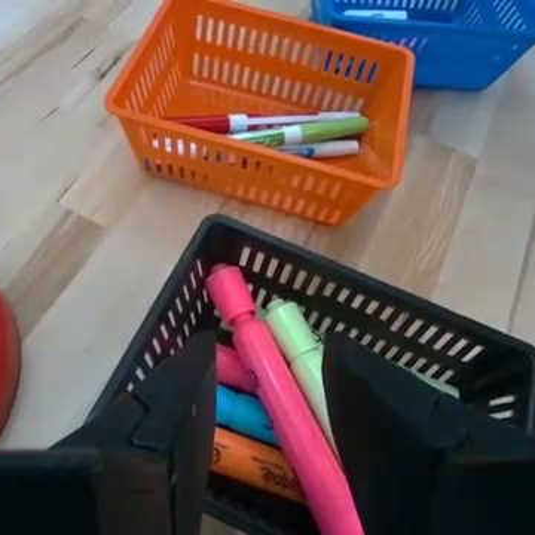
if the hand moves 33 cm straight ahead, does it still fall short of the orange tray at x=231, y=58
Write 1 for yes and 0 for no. 0
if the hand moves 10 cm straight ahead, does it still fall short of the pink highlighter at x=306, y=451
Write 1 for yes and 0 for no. 0
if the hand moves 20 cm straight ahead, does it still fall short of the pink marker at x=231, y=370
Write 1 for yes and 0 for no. 0
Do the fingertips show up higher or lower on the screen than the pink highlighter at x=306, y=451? higher
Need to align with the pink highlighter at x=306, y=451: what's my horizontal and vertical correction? right: 2.0 cm; down: 7.4 cm
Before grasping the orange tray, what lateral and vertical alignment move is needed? left: 1.0 cm; up: 8.0 cm
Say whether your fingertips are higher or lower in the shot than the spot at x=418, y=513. higher
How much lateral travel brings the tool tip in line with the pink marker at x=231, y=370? left: 0.9 cm
